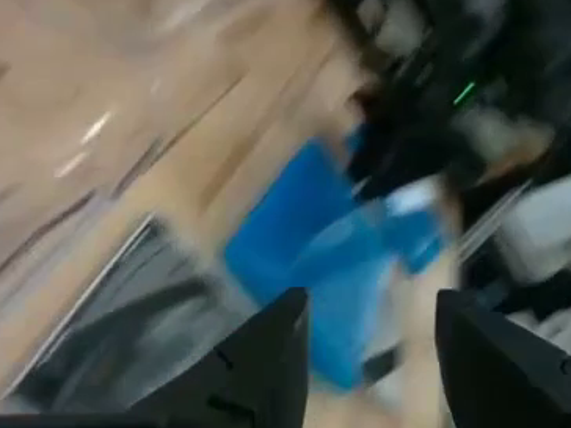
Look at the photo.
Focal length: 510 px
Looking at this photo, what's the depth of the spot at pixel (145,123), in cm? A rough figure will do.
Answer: Somewhere near 30 cm.
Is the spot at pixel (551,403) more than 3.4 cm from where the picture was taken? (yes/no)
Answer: yes
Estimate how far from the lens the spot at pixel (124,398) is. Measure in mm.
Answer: Approximately 231 mm.
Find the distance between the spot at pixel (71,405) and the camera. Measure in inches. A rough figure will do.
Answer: The camera is 8 in from the spot at pixel (71,405).
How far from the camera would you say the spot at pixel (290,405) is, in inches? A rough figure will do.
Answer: Estimated at 3 in.
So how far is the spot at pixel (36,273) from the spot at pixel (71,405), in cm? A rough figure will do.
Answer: Approximately 6 cm.
